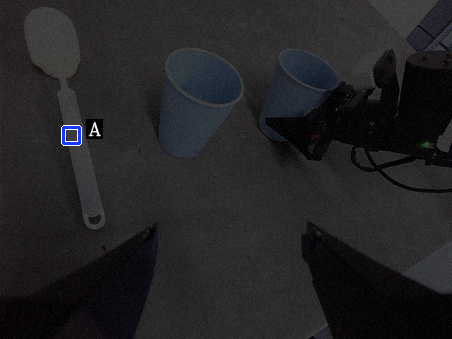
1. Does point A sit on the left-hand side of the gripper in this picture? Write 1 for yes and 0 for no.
1
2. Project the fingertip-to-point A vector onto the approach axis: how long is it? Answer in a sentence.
Looking down the gripper's axis, the fingertips are behind point A by 20.9 centimetres.
